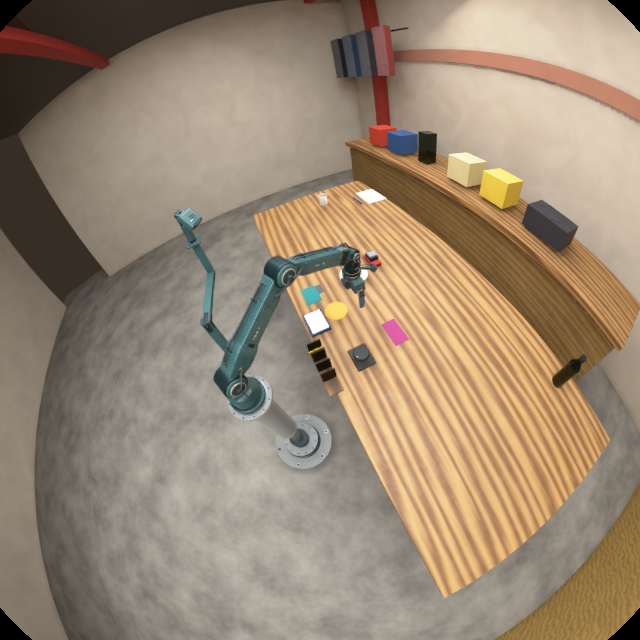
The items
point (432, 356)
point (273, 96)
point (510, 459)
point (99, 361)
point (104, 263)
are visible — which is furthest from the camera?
point (104, 263)

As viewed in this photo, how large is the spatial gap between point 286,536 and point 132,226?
175.84 inches

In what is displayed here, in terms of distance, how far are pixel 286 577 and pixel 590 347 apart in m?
2.284

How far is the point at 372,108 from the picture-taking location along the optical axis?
293.0 cm

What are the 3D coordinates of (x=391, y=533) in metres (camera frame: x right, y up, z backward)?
(0.428, -1.278, -1.142)

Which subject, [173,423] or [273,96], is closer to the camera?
[173,423]

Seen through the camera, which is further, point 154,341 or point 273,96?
point 273,96

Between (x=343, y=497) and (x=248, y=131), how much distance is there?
4.353m

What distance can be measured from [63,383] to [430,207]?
16.038ft

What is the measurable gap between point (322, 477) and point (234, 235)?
307.7 centimetres

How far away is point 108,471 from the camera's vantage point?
1.543 meters

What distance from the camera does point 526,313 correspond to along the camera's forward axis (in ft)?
4.538

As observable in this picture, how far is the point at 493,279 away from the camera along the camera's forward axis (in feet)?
5.243

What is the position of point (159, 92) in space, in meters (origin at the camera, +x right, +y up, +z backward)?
(-2.127, 3.014, -2.004)

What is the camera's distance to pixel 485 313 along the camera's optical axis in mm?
1091

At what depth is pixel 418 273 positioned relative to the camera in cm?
131.2

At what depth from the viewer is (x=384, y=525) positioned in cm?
118.3

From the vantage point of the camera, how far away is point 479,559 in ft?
1.635

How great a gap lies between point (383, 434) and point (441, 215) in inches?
70.30

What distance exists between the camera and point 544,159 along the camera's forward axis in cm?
123.9

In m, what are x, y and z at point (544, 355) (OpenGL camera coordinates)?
(1.056, -0.167, -0.891)

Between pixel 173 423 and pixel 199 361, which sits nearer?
pixel 173 423

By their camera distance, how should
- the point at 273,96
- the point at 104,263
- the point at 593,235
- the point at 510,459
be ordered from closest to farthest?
the point at 510,459
the point at 593,235
the point at 273,96
the point at 104,263
